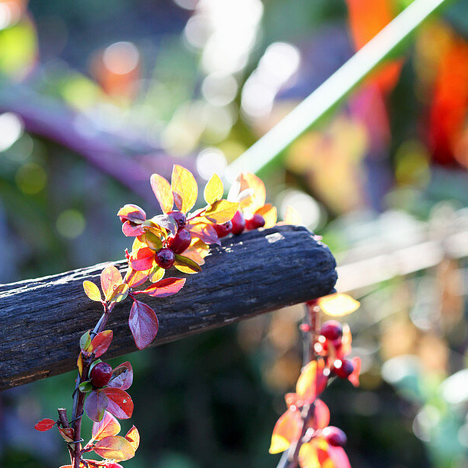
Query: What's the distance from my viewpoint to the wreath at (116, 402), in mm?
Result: 425 mm
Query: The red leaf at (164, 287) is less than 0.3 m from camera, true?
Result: No
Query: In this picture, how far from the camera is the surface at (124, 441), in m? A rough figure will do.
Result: 0.42 m
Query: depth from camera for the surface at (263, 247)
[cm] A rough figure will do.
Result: 47 cm
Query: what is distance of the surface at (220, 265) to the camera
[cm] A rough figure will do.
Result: 46 cm
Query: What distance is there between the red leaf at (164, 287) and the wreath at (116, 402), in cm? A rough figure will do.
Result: 5 cm
